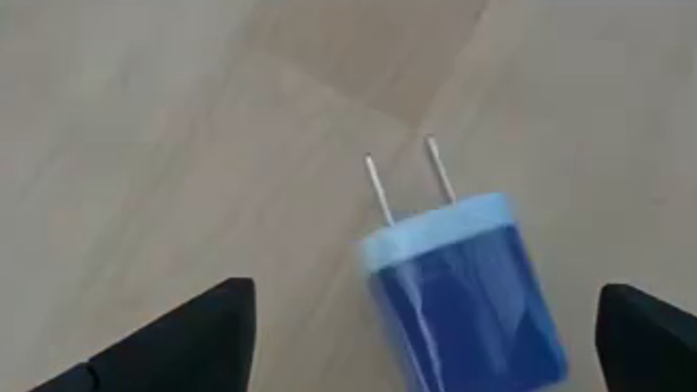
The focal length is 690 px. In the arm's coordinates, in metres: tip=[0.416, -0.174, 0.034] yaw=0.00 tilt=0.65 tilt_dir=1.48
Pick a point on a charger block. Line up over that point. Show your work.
Charger block: at (465, 312)
Where the gripper would land: (414, 318)
Error right in the image ≈ 0.009 m
Error up in the image ≈ 0.001 m
Image right, in the arm's axes = (cos(yaw), sin(yaw)) = (cos(0.00), sin(0.00)) = (1.000, 0.000)
Image up, in the arm's axes = (-sin(yaw), cos(yaw)) = (0.000, 1.000)
Move = error right × image right + error up × image up = 0.009 × (1.000, 0.000) + 0.001 × (0.000, 1.000) = (0.009, 0.001) m
New position = tip + move = (0.416, -0.174) + (0.009, 0.001) = (0.425, -0.173) m
Length of the move = √(0.009² + 0.001²) = 0.009 m
Lined up already (within 0.02 m)? 0.009 < 0.02, so yes
